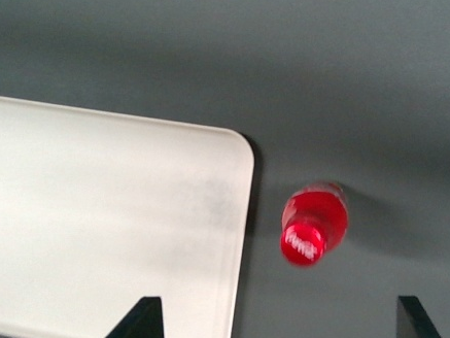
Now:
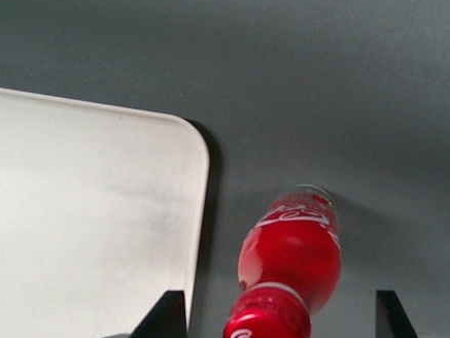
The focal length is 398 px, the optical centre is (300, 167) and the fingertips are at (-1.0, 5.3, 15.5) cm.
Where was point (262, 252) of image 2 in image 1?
[298, 205]
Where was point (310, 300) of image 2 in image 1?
[326, 230]
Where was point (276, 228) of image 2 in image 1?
[306, 195]
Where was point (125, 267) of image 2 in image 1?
[190, 242]
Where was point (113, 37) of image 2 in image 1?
[184, 75]
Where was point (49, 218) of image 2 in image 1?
[135, 206]
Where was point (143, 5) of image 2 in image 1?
[205, 52]
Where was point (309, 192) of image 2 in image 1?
[327, 181]
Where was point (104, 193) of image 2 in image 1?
[176, 187]
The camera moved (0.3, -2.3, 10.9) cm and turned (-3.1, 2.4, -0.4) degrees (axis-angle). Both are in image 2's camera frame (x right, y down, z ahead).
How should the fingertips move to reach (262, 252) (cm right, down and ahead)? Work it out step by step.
Same point in image 1: (298, 205)
Lens distortion: small
With the camera's turn undone = (298, 205) rotated by (3.1, -2.4, 0.4) degrees = (281, 183)
Disparity in y = 183 - 252 = -69 px
Pixels from centre = 183 - 167 = 16 px
Depth = (focal length · move down - pixels from centre · move ahead) / disparity = (398 · (-2.3) - 16 · 10.9) / (-69) = (-915.4 - 174.4) / (-69) = -1089.8 / (-69) = 15.8 cm
Right of the camera = (x - centre x) · depth / focal length = (262 - 300) · 15.8 / 398 = -1.5 cm
Down from the camera = (y - centre y) · depth / focal length = (252 - 167) · 15.8 / 398 = 3.4 cm
From the fingertips = (right, down, depth) - fingertips = (-1.5, 3.4, 15.8) - (-1.0, 5.3, 15.5) = (-0.5, -1.9, 0.3) cm
Is that point where the fingertips would close? no
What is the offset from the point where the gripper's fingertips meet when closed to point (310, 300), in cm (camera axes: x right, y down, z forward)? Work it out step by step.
Same point in image 1: (326, 230)
Lens distortion: small
With the camera's turn undone = (326, 230) rotated by (3.1, -2.4, 0.4) degrees = (309, 208)
Disparity in y = 208 - 300 = -92 px
Pixels from centre = 208 - 167 = 41 px
Depth = (focal length · move down - pixels from centre · move ahead) / disparity = (398 · (-2.3) - 41 · 10.9) / (-92) = (-915.4 - 446.9) / (-92) = -1362.3 / (-92) = 14.8 cm
Right of the camera = (x - centre x) · depth / focal length = (310 - 300) · 14.8 / 398 = 0.4 cm
Down from the camera = (y - centre y) · depth / focal length = (300 - 167) · 14.8 / 398 = 4.9 cm
From the fingertips = (right, down, depth) - fingertips = (0.4, 4.9, 14.8) - (-1.0, 5.3, 15.5) = (1.4, -0.4, -0.7) cm
Is that point where the fingertips would close? yes
